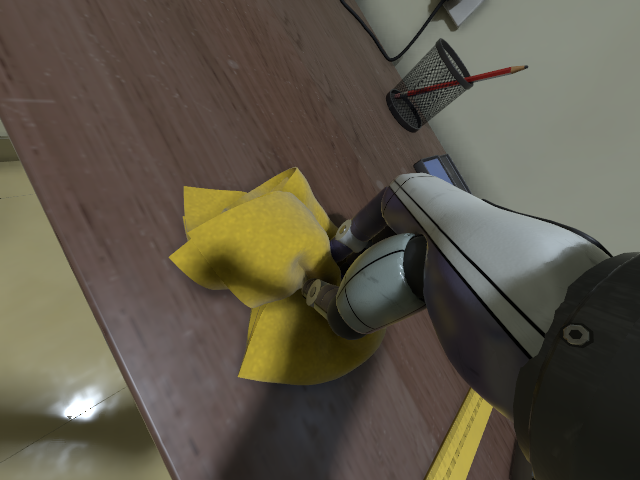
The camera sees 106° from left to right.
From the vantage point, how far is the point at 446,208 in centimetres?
7.9

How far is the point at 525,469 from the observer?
23.4 cm

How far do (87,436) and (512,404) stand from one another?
35.99 inches

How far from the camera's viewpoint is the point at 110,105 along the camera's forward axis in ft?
0.494

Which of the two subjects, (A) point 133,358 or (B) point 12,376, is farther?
(B) point 12,376

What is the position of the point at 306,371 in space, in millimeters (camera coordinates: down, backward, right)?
(80, -147, -8)

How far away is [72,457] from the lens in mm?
557

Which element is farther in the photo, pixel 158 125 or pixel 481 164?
pixel 481 164

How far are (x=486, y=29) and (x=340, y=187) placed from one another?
15.89 inches

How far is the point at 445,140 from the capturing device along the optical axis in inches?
18.89

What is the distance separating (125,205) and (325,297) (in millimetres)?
123

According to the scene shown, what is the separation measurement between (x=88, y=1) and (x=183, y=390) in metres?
0.262

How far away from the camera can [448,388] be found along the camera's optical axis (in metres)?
0.233

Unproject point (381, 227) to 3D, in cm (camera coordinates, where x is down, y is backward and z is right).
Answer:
(-0.7, -13.9, 3.5)

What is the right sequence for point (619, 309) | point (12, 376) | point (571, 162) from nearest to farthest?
point (619, 309) < point (571, 162) < point (12, 376)

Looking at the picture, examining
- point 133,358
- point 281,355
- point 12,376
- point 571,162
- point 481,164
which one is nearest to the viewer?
point 133,358

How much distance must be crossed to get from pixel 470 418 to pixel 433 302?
9.84 inches

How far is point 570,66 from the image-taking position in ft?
1.129

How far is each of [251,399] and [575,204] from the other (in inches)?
21.04

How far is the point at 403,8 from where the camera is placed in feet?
1.494

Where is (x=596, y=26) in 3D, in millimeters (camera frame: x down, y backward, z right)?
(-283, -319, 366)

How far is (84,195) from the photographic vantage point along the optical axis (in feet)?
0.416
